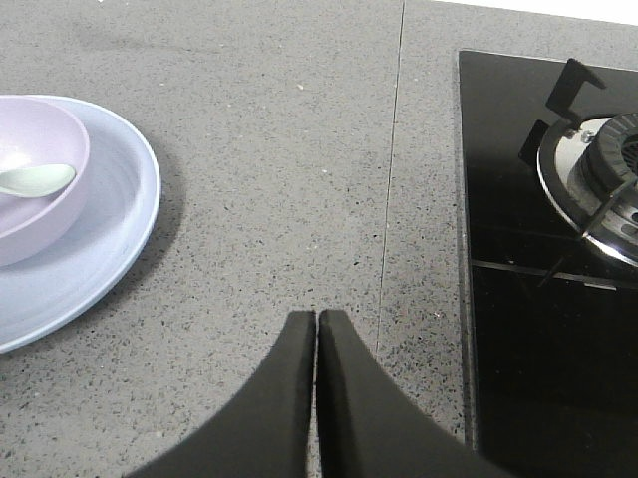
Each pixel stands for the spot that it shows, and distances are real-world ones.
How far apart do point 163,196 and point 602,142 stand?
1.124ft

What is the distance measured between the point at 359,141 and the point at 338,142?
0.019 m

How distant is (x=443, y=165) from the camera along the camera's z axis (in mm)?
418

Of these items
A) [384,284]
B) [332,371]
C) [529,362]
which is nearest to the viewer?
[332,371]

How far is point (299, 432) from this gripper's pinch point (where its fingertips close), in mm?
51

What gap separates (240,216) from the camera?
1.232 ft

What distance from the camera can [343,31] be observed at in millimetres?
544

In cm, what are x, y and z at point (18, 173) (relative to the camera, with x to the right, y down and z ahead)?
(-21.6, -3.5, 35.8)

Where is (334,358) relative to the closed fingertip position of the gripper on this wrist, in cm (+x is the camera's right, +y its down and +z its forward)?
(0.3, -0.4, -2.7)

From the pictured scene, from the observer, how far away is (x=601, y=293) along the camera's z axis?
33.7cm

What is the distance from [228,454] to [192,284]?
0.285 m

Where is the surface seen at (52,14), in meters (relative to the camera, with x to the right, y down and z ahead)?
(-0.299, -0.234, 0.558)

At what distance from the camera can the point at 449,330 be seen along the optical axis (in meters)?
0.323

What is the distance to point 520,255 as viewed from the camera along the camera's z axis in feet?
1.169

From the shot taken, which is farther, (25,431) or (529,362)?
(529,362)

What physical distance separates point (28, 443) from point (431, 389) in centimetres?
22.8

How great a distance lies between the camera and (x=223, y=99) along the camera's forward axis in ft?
1.521

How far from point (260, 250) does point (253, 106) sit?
16.5 centimetres

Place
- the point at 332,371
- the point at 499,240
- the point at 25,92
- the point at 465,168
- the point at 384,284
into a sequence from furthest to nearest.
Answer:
the point at 25,92 → the point at 465,168 → the point at 499,240 → the point at 384,284 → the point at 332,371

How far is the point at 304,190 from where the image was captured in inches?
15.53

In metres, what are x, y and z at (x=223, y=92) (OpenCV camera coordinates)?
(-0.090, -0.124, 0.470)

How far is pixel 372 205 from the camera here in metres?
0.387

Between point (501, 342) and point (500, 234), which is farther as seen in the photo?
point (500, 234)

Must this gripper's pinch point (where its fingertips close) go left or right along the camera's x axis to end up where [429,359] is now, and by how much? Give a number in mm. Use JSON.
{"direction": "right", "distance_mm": 69}

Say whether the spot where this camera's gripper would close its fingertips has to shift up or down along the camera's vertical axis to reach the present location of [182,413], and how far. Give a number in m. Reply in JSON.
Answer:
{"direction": "down", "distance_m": 0.079}

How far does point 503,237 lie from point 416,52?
0.249 metres

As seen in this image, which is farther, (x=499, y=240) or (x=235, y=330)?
(x=499, y=240)
